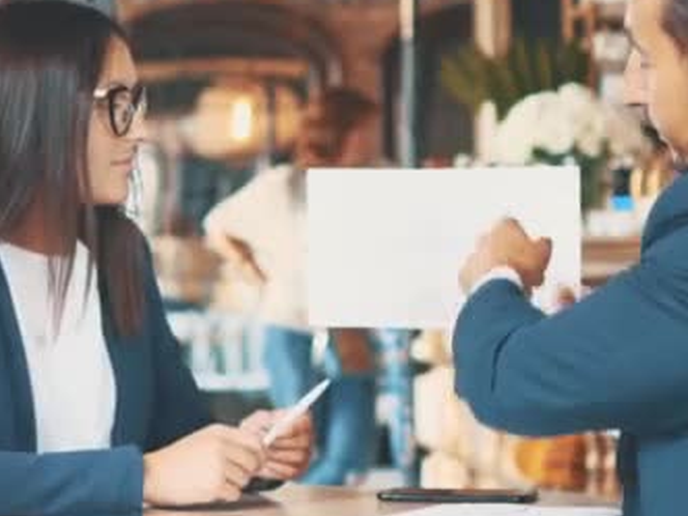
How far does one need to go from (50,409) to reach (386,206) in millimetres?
532

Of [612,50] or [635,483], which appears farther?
[612,50]

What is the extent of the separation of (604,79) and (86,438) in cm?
473

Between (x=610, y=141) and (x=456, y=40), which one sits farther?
(x=456, y=40)

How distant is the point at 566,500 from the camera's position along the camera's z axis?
272cm

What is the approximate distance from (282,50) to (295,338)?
662cm

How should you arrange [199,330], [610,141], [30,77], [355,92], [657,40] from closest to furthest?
[657,40]
[30,77]
[610,141]
[355,92]
[199,330]

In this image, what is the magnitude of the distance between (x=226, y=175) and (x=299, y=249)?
659 cm

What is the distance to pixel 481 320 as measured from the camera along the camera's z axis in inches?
87.9

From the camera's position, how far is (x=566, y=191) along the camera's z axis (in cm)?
254

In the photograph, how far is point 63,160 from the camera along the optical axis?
2821 mm

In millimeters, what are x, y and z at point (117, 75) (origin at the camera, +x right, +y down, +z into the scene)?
(-298, -240, 2849)

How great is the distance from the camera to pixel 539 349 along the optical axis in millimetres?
2132

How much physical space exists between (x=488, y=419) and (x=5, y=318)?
82 cm

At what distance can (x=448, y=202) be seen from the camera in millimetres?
2633

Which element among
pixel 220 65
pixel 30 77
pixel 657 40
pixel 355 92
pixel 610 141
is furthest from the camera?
pixel 220 65

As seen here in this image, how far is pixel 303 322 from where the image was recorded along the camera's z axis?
7.12m

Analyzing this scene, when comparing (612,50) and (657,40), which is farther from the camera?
(612,50)

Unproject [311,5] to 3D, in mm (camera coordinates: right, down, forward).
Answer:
(-198, -1559, 13326)

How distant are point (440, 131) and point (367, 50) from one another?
686 mm

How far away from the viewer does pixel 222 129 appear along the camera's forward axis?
13651mm

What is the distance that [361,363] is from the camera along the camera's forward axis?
733 centimetres

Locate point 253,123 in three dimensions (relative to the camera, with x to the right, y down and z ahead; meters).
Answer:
(-0.57, -0.85, 13.71)
